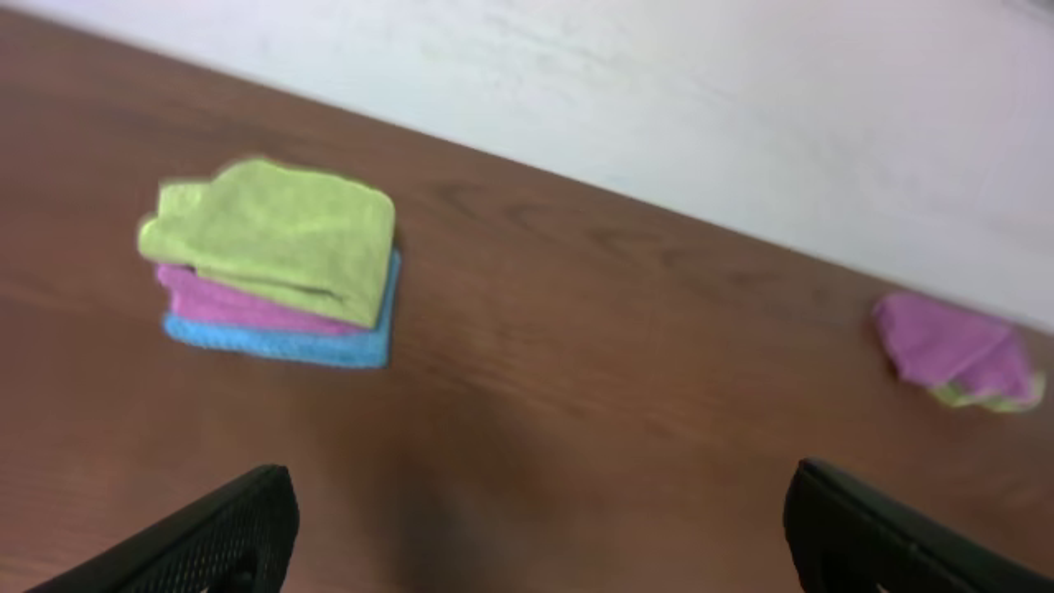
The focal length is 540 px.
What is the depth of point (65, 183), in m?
0.456
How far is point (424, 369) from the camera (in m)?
0.462
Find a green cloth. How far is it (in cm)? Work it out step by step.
Pixel: (280, 231)
Opposite edges: (160, 199), (387, 261)
Apparent span = sqrt((387 - 160)^2 + (261 - 199)^2) = 235 px
Actual span ≈ 18.2 cm
Distance from the camera = focal length * actual span / apparent span = 540 * 18.2 / 235 = 41.8 cm
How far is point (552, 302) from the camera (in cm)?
56.0
